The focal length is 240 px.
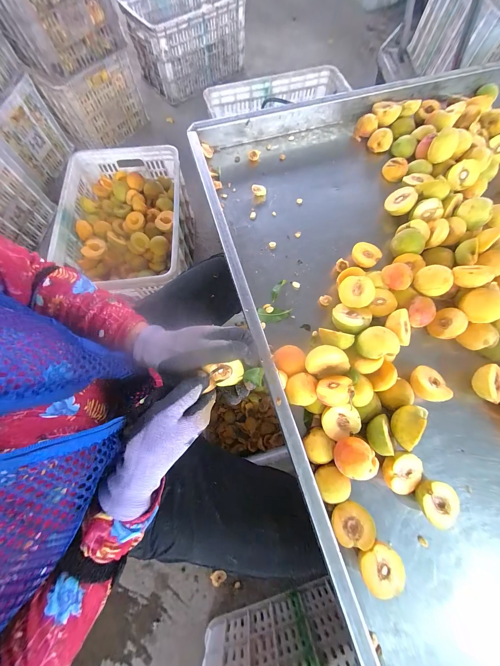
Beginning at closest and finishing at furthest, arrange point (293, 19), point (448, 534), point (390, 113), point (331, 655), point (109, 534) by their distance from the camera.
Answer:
point (109, 534) < point (448, 534) < point (331, 655) < point (390, 113) < point (293, 19)

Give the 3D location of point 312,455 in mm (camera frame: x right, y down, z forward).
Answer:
(100, 195, 375)

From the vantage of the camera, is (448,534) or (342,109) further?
(342,109)

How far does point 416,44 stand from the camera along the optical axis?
1025 millimetres

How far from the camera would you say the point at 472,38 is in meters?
0.817

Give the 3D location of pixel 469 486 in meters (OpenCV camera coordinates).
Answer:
(0.356, 0.250, 0.383)

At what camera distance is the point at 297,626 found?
1.824 ft

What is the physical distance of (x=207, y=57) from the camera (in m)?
1.182

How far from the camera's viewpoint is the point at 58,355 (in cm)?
22.9

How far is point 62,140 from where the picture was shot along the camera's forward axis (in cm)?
108.5

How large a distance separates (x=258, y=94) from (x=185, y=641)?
1.720 m

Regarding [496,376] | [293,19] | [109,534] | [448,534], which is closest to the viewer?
[109,534]

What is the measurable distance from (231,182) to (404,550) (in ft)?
2.521

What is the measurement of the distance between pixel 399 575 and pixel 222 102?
136.5cm

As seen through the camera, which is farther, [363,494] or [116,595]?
[116,595]

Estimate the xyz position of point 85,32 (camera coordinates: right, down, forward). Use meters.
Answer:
(-0.581, -1.062, 0.834)

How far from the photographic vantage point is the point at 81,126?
98.4 cm

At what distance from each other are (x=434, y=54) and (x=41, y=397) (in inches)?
69.08

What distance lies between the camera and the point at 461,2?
0.856m

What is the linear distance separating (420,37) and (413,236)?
1.262 metres

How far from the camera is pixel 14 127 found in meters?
0.912

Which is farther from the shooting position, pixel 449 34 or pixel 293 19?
pixel 293 19

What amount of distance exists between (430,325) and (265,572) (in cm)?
50.5
